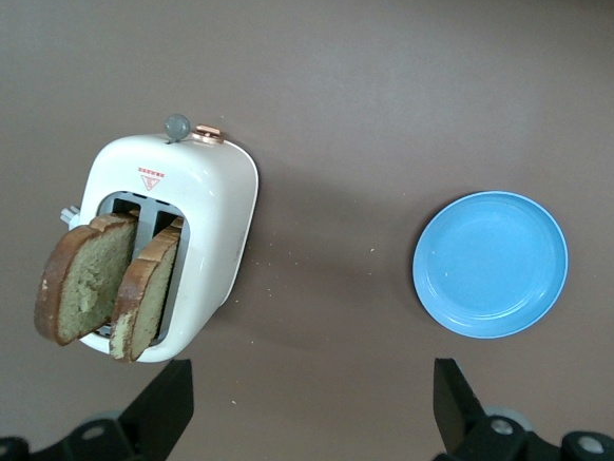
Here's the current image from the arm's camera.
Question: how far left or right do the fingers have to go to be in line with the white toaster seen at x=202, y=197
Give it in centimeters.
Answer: left by 11.6

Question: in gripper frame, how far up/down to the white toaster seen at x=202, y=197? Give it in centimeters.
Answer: up by 5.7

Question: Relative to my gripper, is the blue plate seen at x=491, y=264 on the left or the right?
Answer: right

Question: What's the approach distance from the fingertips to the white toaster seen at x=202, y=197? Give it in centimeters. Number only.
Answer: 21.2

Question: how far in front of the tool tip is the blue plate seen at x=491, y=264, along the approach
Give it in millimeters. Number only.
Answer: 375

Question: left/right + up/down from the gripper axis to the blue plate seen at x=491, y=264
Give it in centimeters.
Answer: right by 20.9, down by 4.0

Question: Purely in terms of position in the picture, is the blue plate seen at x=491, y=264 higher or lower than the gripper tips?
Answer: higher

